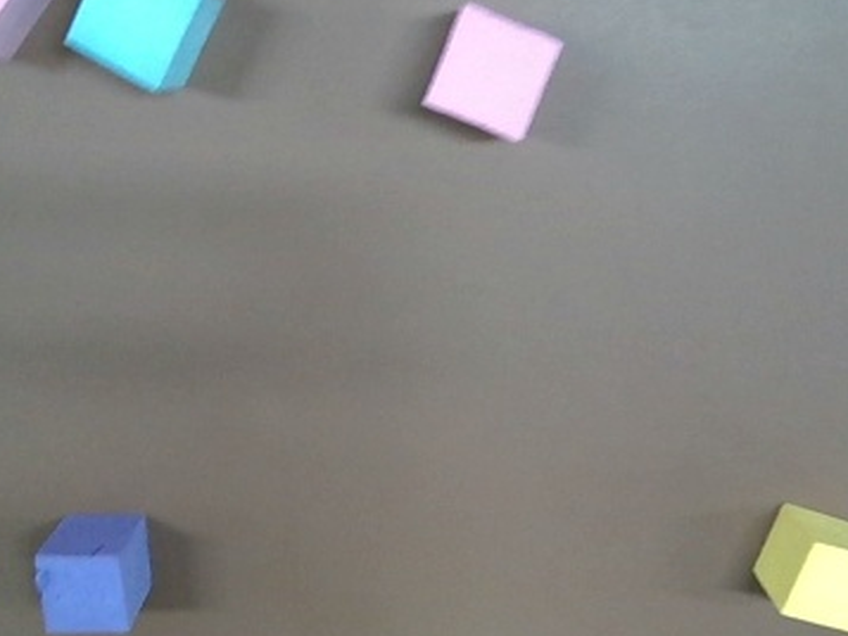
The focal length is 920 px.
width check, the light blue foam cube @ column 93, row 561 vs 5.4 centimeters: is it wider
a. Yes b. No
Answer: a
